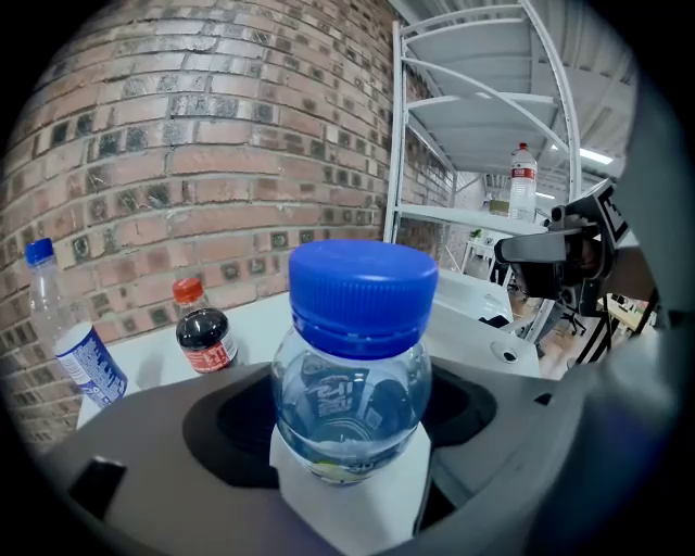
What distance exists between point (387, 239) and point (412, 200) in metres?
0.351

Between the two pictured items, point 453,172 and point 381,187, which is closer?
point 381,187

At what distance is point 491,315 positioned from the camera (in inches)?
24.65

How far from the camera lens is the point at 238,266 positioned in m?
0.339

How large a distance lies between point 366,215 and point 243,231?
0.416 meters

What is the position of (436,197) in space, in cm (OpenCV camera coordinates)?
(62.2, -56.3, 101.4)

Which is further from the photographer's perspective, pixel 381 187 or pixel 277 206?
pixel 381 187

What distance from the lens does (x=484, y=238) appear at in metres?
2.537

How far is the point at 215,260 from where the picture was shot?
299 millimetres

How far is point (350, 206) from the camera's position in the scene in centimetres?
51.8

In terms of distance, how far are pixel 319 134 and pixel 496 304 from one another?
111.3 cm

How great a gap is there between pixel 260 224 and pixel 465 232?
295.9 centimetres

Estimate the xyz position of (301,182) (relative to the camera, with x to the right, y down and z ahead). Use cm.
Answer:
(-11.9, -24.1, 38.0)

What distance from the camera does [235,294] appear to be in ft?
1.149

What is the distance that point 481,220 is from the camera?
400 mm

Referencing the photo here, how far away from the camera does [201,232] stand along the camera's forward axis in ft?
0.864

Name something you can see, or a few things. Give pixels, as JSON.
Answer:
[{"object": "blue-capped bottle", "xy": [353, 358]}]
